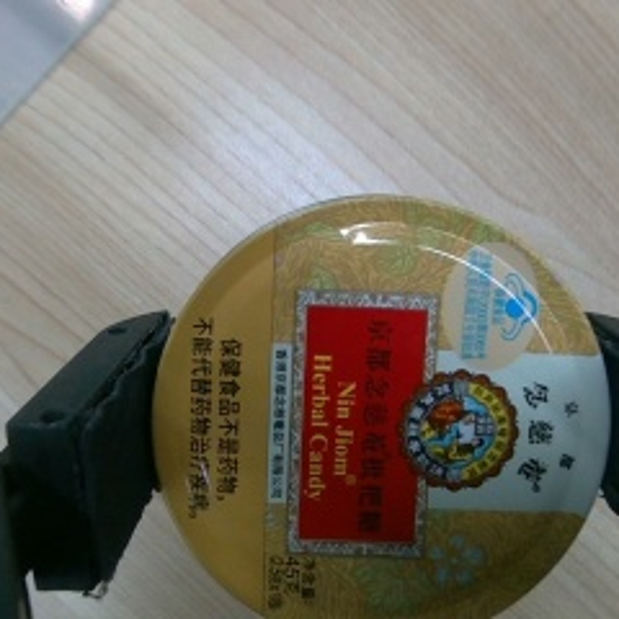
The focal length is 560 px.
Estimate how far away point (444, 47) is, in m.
0.168
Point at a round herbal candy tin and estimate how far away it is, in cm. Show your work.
Position in the image: (383, 401)
Edge pixels: (156, 406), (607, 406)
Size in the image = 607 - 156 = 451 px
True size ≈ 6.5 cm
Depth = focal length * true size / size in the image = 560 * 6.5 / 451 = 8.1 cm
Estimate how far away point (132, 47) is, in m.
0.165
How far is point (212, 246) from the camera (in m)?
0.164
